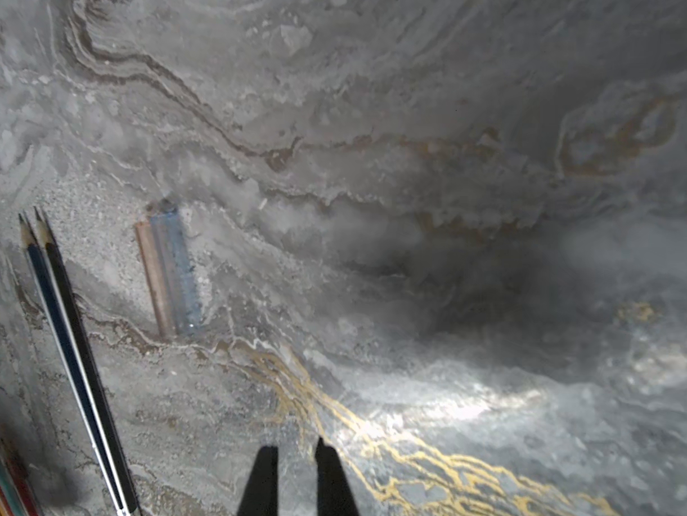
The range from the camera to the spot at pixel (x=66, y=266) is 18.8 centimetres.
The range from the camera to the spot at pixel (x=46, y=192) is 18.0 centimetres.
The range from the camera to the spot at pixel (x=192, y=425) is 17.5 centimetres.
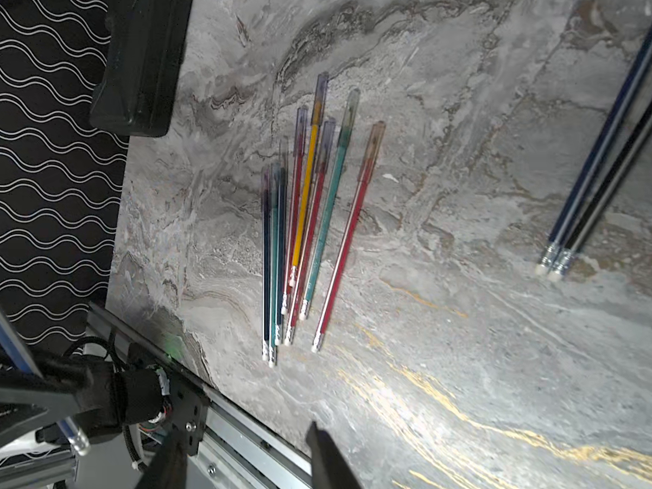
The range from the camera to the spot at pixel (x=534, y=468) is 24.6 centimetres.
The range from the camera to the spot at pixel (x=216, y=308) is 42.6 centimetres.
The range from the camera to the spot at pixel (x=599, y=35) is 25.2 centimetres.
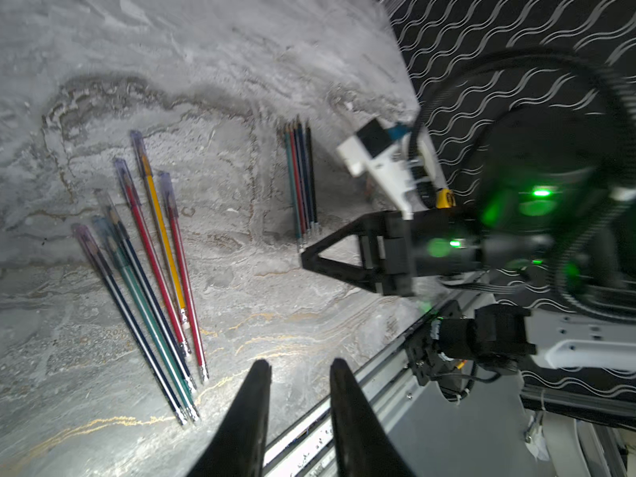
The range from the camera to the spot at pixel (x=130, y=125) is 26.4 centimetres.
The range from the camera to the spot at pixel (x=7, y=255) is 19.2 centimetres.
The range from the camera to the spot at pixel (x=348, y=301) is 40.1 centimetres.
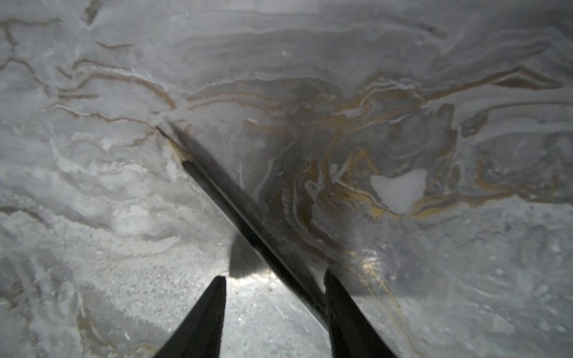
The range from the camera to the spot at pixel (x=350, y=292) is 9.4 centimetres.
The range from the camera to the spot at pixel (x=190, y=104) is 8.7 centimetres.
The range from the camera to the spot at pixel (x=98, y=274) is 11.4 centimetres.
